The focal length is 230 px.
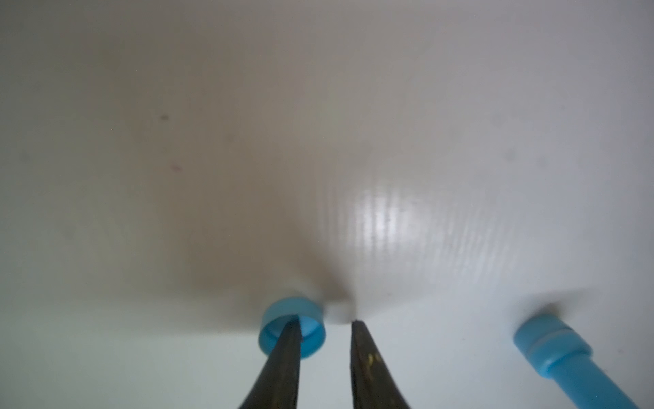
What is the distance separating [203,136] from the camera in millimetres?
61

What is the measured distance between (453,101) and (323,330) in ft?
0.286

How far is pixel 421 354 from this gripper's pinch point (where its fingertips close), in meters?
0.057

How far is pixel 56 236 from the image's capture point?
6.7 centimetres

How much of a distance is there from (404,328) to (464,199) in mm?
64

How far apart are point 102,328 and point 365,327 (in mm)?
97

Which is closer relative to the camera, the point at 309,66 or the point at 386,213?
the point at 309,66

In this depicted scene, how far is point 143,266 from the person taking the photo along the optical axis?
7.6cm

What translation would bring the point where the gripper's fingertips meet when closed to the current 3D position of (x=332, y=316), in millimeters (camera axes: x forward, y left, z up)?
(2, -3, 5)

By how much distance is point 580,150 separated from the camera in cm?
7.4

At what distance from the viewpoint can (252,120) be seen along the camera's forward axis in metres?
0.061

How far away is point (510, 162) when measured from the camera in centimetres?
7.3

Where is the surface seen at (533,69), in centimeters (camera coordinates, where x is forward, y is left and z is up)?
(6.1, -5.6, 3.4)

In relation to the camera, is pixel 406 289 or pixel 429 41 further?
pixel 406 289

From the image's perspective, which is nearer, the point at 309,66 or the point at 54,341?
the point at 309,66

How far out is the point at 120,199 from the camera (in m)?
0.065

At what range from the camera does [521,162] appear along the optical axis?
0.073m

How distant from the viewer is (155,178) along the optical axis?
6.4cm

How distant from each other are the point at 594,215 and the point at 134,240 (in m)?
0.164

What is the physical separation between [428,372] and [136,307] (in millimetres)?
139

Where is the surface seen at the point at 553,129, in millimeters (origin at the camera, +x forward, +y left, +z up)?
(69, -69, 21)

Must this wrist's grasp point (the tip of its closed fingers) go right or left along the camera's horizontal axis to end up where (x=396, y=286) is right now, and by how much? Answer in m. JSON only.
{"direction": "right", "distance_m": 0.029}

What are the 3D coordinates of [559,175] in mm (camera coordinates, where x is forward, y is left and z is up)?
(77, -79, 9)

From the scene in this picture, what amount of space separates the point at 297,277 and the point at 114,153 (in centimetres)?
6.5

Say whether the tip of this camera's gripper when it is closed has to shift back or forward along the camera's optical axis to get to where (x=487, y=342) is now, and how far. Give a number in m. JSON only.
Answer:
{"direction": "forward", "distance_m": 0.023}
